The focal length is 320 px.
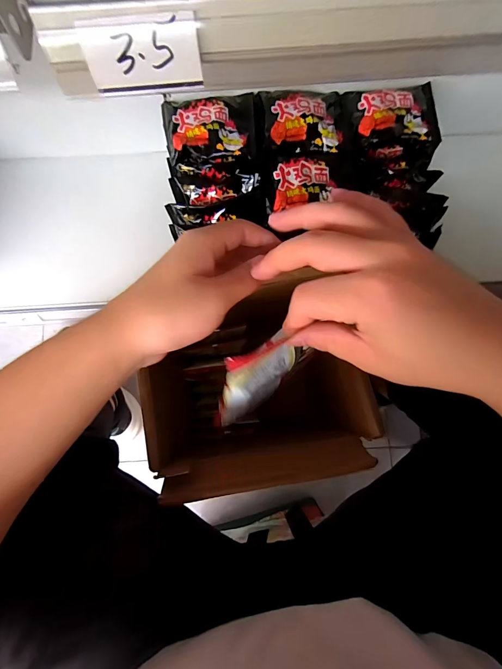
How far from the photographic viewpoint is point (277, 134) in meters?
0.547

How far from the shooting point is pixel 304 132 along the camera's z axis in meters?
0.553

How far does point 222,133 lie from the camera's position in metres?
0.554

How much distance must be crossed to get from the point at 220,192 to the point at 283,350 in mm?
452

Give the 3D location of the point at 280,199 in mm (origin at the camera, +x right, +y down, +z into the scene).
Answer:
(49, -226, 543)

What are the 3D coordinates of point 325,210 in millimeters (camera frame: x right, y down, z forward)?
(47, -78, 203)

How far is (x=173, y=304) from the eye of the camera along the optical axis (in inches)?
7.97

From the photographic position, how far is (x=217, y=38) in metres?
0.198

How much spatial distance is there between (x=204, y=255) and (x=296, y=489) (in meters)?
0.661

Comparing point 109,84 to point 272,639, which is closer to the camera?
point 109,84

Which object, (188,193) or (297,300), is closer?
(297,300)

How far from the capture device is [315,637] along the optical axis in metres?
0.274

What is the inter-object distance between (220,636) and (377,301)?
337 mm

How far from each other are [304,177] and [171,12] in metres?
0.389

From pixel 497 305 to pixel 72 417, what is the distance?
26.6cm

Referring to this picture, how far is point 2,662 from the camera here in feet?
0.814

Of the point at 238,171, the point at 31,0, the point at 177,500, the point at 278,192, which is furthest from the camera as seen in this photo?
the point at 238,171

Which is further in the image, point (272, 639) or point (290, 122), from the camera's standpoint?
point (290, 122)

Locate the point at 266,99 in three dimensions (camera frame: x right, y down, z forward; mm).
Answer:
(27, -405, 560)

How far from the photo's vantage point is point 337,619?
0.286 m

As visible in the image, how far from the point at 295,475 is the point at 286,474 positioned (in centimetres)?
1.0

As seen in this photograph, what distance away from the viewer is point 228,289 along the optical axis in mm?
218

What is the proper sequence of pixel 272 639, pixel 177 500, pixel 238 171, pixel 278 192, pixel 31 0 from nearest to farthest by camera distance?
pixel 31 0
pixel 272 639
pixel 177 500
pixel 278 192
pixel 238 171
